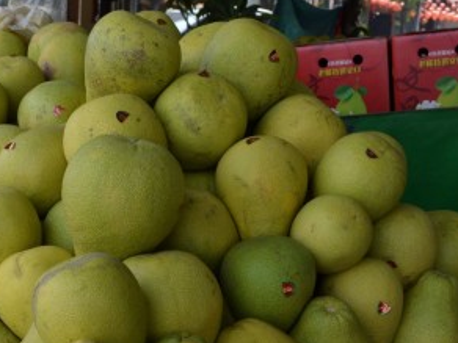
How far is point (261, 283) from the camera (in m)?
1.387
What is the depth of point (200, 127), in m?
1.598
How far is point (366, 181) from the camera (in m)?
1.539
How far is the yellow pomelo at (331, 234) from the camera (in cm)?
144.7
